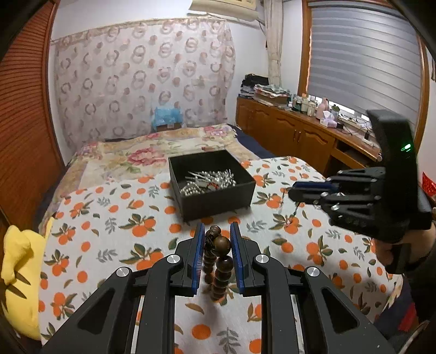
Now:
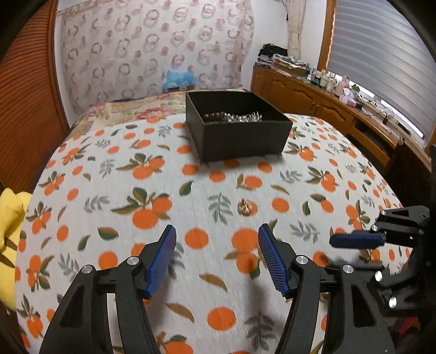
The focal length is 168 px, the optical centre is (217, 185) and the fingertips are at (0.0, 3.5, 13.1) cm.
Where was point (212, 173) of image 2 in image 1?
[191, 230]
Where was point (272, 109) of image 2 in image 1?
[241, 167]
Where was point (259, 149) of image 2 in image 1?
[229, 206]
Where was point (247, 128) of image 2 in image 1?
[217, 194]
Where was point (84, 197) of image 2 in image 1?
[95, 249]
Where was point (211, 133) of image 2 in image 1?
[188, 202]
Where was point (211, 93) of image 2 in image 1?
[189, 156]
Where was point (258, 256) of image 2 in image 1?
[226, 290]
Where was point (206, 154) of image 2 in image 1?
[186, 216]
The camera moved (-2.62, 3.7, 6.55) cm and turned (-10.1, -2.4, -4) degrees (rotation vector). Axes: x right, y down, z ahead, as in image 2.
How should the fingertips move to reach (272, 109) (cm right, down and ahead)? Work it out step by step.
Same point in image 1: (241, 167)
Lens distortion: too large to triangulate
Depth ≈ 23.9 cm
Right of the camera ≈ 8.7 cm
Down from the camera ≈ -12.2 cm
From the fingertips = (right, down, depth) - fingertips = (8.7, -12.2, 23.9) - (0.0, 3.5, 13.1) = (8.7, -15.7, 10.8) cm
If I closed now, would that point be between the fingertips? no
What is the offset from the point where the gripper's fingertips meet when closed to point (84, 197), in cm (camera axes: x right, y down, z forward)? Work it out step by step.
Same point in image 1: (95, 249)
Lens distortion: too large to triangulate
Depth ≈ 15.8 cm
Right of the camera ≈ -16.5 cm
Down from the camera ≈ 1.4 cm
From the fingertips = (right, down, depth) - fingertips = (-16.5, 1.4, 15.8) - (0.0, 3.5, 13.1) = (-16.5, -2.1, 2.7) cm
If I closed now, would that point be between the fingertips? no
